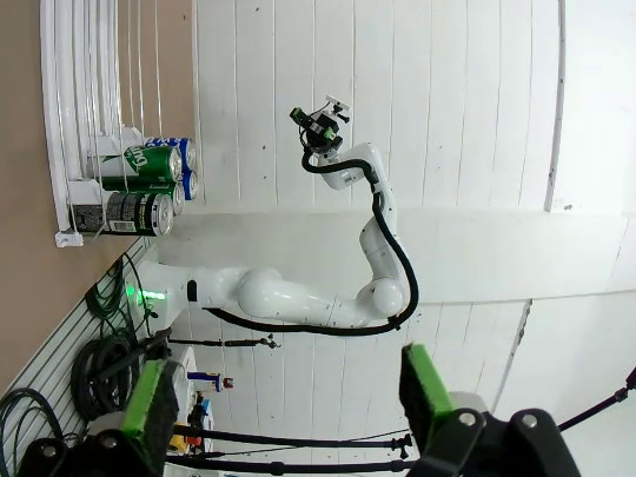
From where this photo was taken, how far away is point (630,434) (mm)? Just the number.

2942

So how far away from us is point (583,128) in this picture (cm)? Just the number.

210.9

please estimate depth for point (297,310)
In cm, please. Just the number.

105.4

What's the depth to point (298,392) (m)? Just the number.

2.747

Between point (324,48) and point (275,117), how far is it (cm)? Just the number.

42.2

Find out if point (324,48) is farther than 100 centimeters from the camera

yep

